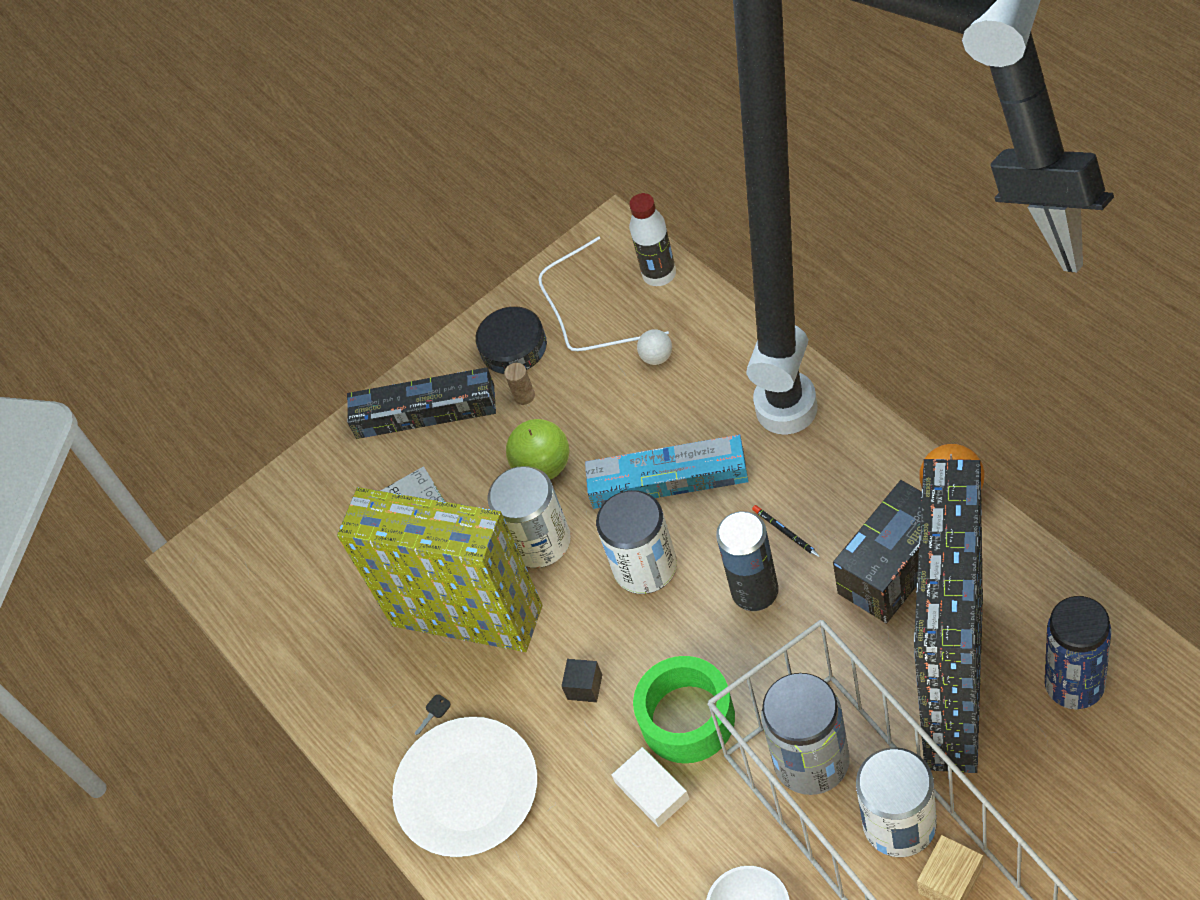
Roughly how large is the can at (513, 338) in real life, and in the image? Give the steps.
Actual size ≈ 8.4 cm
Endpoints: (479, 350), (543, 329)
Size in pixels = √((543 - 479)² + (350 - 329)²) = 67 px
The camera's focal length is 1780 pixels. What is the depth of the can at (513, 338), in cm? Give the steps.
Depth = focal length · actual size / size in pixels = 1780 · 8.4 / 67 = 223.2 cm
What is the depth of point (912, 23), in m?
3.300
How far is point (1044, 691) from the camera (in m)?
1.853
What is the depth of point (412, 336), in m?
3.113
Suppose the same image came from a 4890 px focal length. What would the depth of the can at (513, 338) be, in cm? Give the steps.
Depth = focal length · actual size / size in pixels = 4890 · 8.4 / 67 = 613.1 cm
